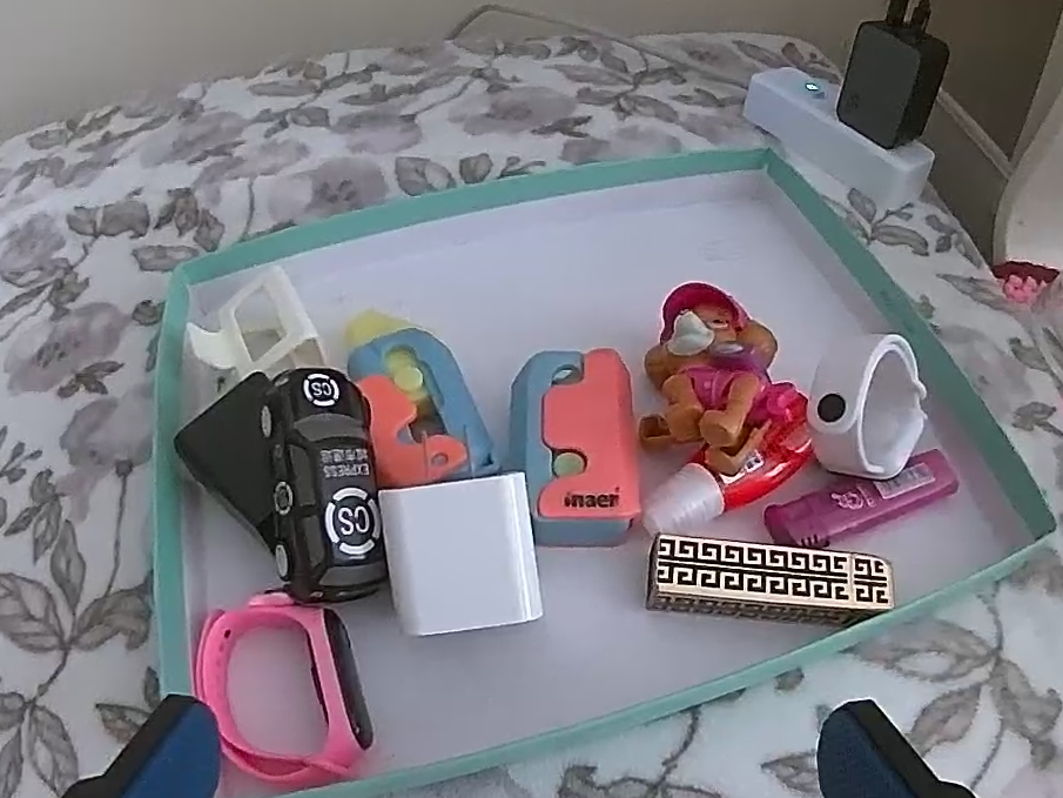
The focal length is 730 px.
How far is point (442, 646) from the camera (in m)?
0.221
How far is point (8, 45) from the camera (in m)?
0.415
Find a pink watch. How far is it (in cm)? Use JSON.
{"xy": [334, 671], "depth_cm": 19.7}
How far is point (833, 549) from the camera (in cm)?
23.1
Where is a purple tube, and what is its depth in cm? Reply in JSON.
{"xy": [842, 507], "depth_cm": 22.7}
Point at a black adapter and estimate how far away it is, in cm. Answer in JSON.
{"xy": [895, 72], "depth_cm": 28.9}
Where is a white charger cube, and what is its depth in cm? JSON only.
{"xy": [457, 540], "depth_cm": 19.8}
